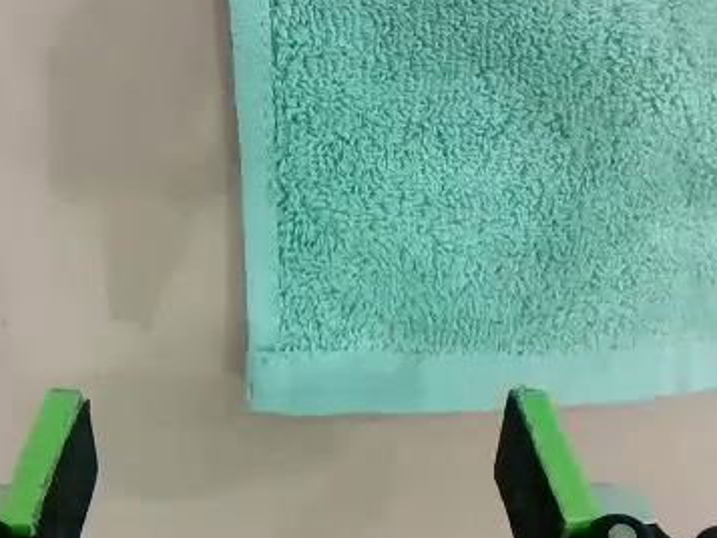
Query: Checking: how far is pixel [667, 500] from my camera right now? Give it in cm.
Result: Estimated at 21.3 cm.
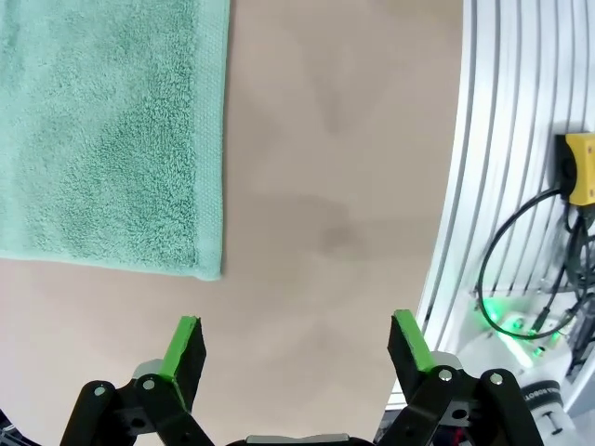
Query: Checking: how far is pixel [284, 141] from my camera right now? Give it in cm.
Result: Estimated at 18.7 cm.
